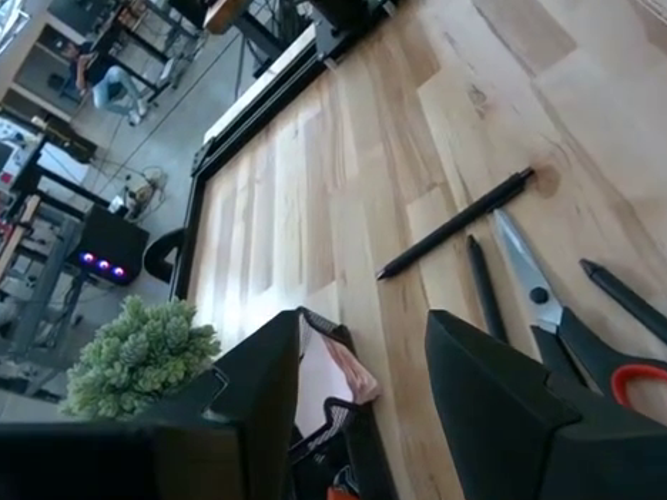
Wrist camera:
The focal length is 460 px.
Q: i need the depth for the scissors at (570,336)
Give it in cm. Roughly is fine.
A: It's 26cm away.
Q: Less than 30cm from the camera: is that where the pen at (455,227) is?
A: No
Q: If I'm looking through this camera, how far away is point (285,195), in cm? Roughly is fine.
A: About 60cm.
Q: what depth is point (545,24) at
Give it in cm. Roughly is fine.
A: 40cm from the camera.
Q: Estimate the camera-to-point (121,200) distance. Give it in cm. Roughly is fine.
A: 455cm or so.
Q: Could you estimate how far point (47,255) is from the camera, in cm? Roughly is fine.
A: The camera is 362cm from point (47,255).
